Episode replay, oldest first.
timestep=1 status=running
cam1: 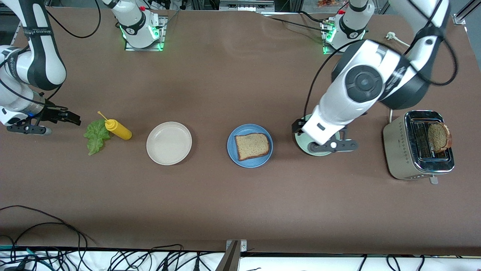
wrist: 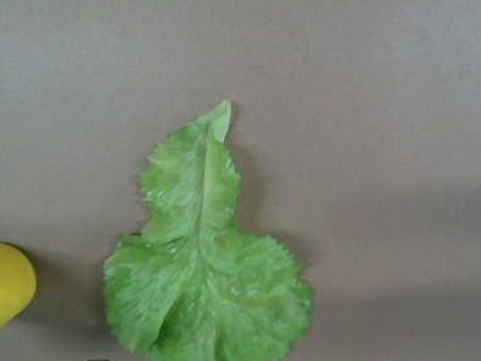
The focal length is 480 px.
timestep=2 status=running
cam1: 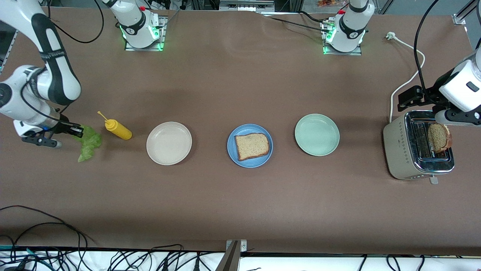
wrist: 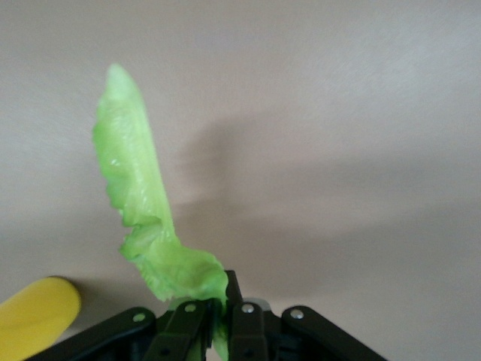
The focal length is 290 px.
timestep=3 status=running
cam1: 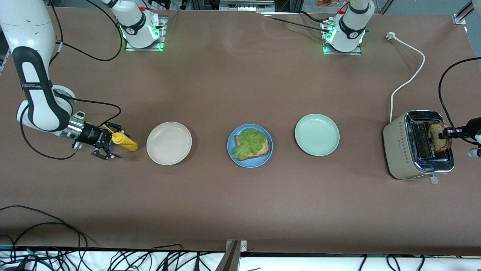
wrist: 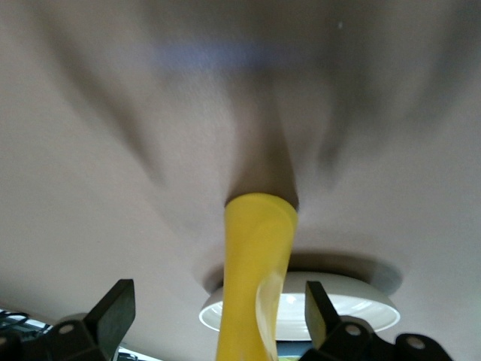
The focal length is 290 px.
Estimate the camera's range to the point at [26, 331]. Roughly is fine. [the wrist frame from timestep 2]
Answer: 19 centimetres
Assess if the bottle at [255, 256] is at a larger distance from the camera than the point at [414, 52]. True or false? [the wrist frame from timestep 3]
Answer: true
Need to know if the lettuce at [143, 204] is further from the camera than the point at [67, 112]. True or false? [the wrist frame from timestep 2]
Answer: false
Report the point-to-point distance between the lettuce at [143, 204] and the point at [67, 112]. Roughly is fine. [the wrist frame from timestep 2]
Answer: 13 centimetres
